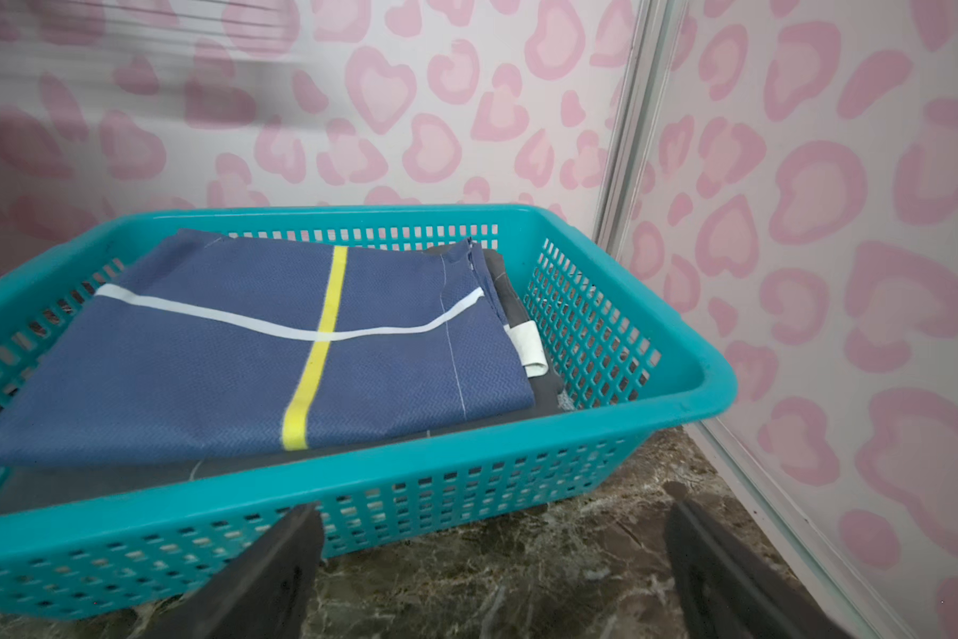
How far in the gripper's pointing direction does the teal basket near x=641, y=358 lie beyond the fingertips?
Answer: Approx. 12.0 cm
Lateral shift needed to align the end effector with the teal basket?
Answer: Right by 8.9 cm
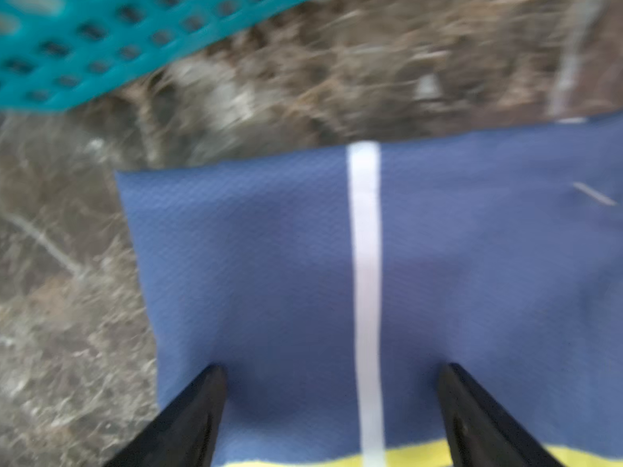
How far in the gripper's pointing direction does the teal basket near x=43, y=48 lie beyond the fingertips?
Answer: Approx. 1.6 cm
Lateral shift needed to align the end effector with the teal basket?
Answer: Left by 7.2 cm
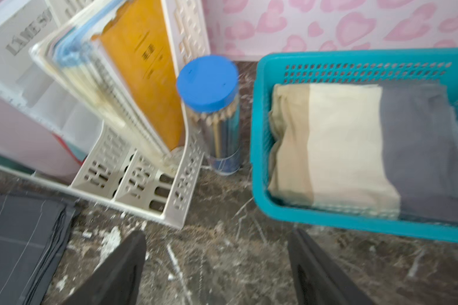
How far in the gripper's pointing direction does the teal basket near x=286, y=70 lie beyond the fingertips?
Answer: Approx. 31.2 cm
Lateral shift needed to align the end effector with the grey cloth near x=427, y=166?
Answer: Right by 30.6 cm
